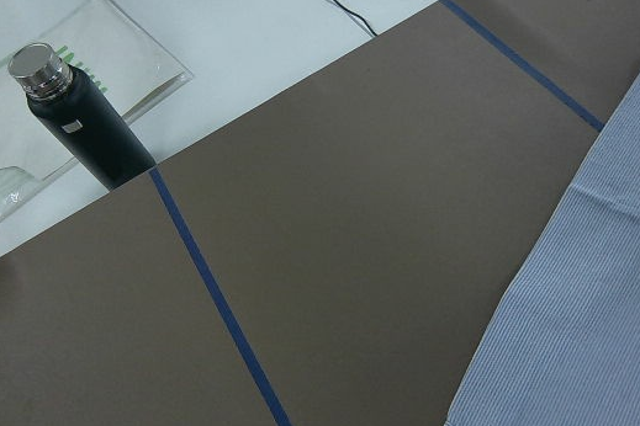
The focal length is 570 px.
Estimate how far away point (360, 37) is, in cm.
83.3
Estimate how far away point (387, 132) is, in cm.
60.9
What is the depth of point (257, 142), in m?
0.63
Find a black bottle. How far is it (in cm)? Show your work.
Location: (63, 97)
Edge pixels: (53, 134), (103, 94)
Size in pixels = √((103 − 53)² + (134 − 94)²) = 64 px
True size ≈ 6.8 cm
Distance = focal length × true size / size in pixels = 570 × 6.8 / 64 = 60.6 cm
